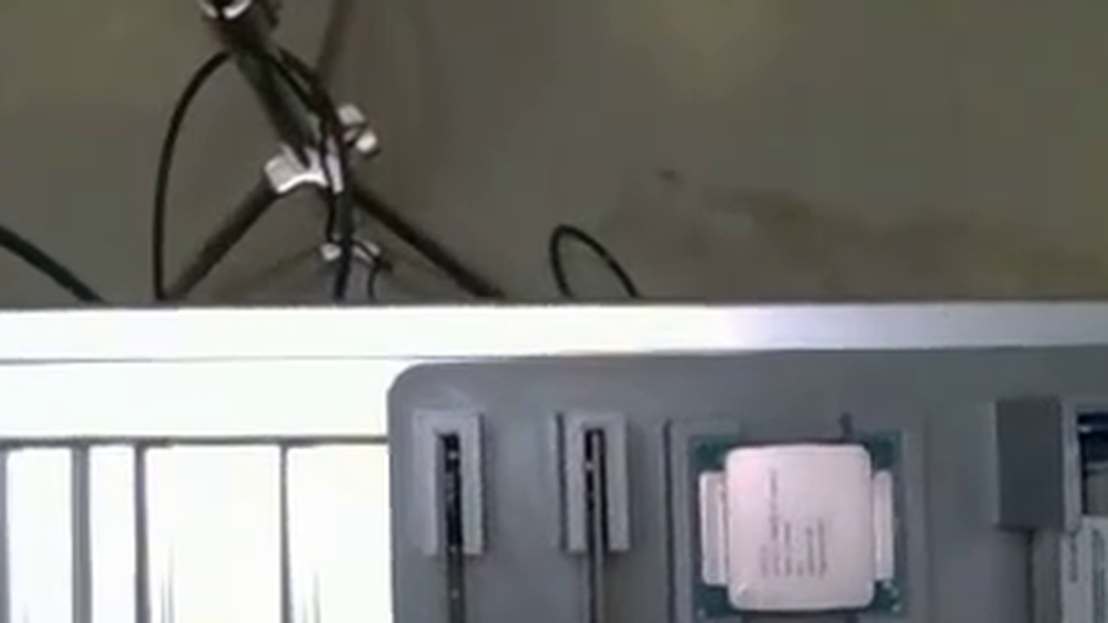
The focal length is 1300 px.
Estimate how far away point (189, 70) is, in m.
1.21
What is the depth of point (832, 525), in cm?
33.0
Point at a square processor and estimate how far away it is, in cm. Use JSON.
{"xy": [796, 519], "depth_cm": 33.0}
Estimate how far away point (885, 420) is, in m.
0.34
